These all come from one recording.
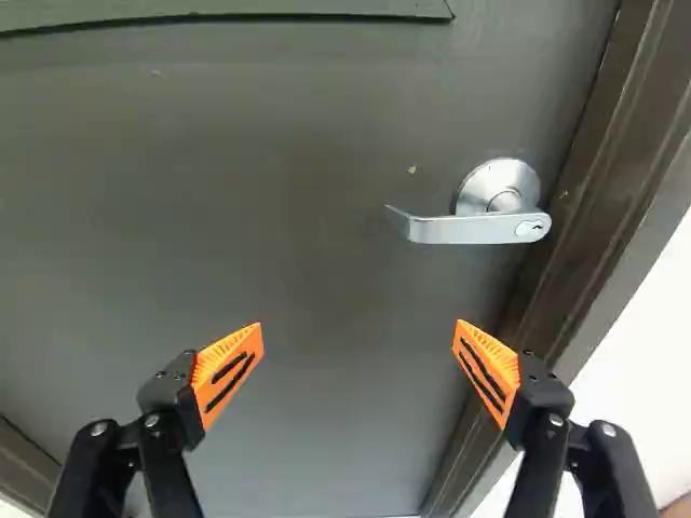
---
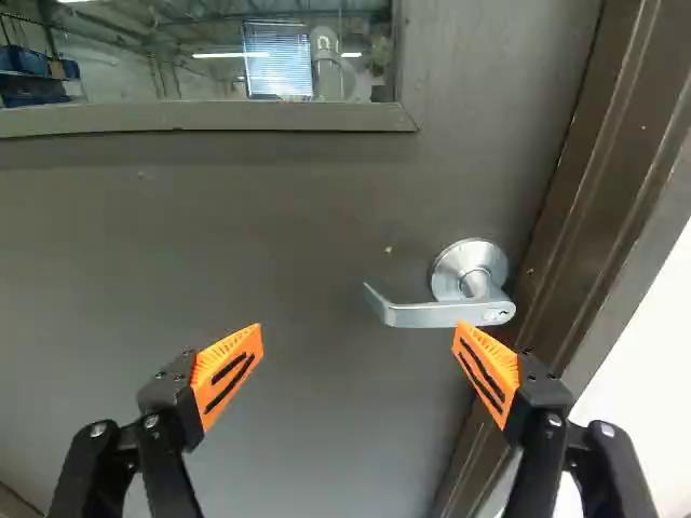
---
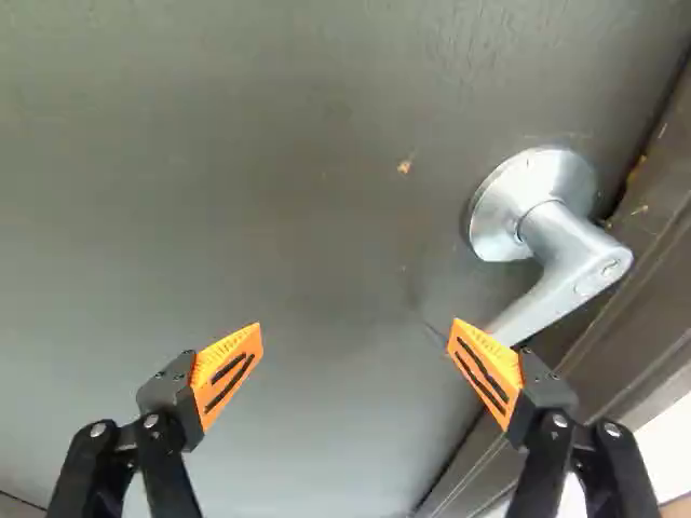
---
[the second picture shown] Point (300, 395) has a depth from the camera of 37 cm.
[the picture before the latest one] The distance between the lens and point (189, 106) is 20 cm.
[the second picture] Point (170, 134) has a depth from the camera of 21 cm.
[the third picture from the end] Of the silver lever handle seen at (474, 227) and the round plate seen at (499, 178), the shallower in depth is the silver lever handle.
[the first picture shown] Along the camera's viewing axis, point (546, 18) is 20 cm out.
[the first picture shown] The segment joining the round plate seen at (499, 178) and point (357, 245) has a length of 16 cm.
